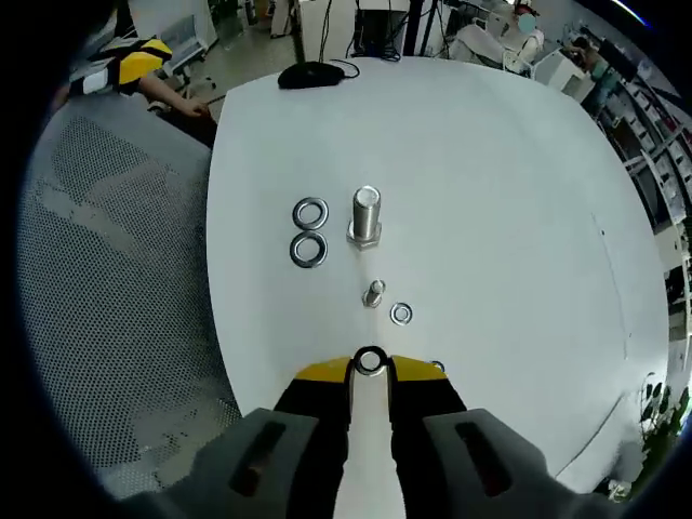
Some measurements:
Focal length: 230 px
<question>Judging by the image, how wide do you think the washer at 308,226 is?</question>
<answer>4 centimeters</answer>
